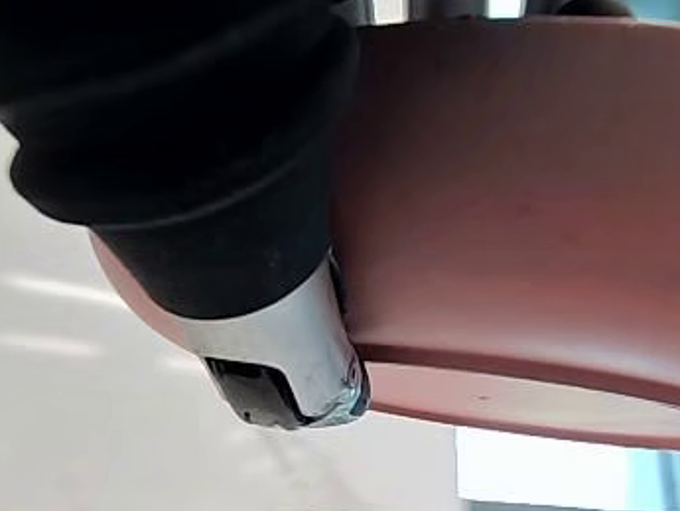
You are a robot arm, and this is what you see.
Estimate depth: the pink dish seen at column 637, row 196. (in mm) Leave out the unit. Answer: 79
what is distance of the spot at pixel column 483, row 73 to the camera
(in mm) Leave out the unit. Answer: 79
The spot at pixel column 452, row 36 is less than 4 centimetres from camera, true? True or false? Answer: false
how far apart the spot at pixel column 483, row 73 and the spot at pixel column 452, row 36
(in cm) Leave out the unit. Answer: 0.6
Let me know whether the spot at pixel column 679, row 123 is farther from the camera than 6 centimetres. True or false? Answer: true
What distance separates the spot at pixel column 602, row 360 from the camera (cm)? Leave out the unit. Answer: 9.7
